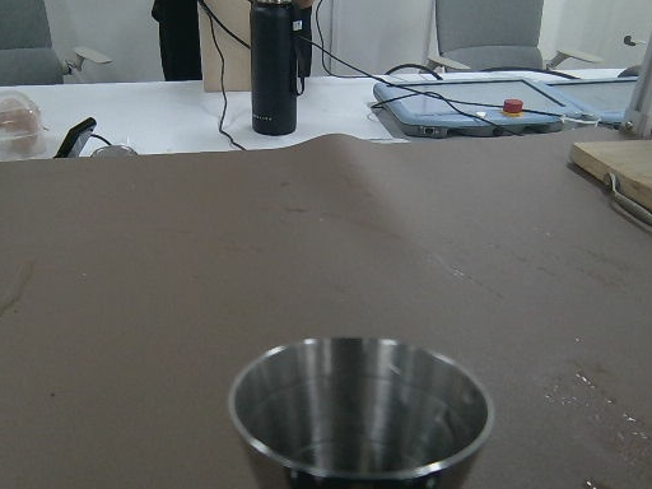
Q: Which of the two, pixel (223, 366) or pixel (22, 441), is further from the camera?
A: Pixel (223, 366).
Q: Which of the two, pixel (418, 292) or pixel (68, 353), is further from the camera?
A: Pixel (418, 292).
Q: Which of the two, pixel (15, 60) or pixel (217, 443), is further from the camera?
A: Pixel (15, 60).
